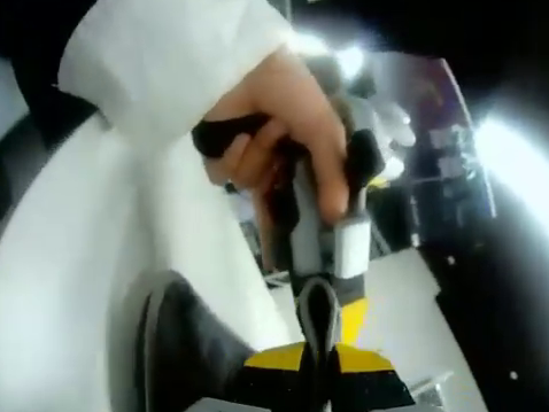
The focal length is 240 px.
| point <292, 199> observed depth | 147 mm |
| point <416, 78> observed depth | 602 mm |
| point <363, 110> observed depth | 147 mm |
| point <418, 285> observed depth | 2614 mm |
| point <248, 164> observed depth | 150 mm |
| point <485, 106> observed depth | 1393 mm |
